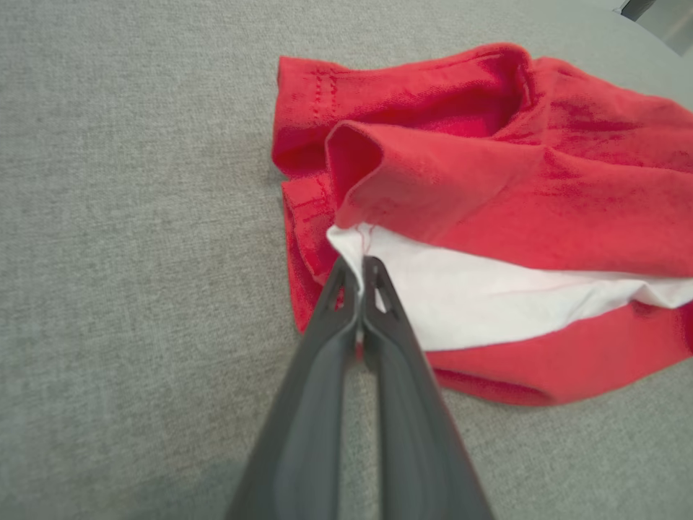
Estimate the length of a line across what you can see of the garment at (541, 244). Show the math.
True size ≈ 12.5 cm
Opposite edges: (541, 58), (541, 404)
Size in pixels = 404 − 58 = 346 px
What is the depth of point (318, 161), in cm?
12.6
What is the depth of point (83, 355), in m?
0.091
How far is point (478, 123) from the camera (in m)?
0.137
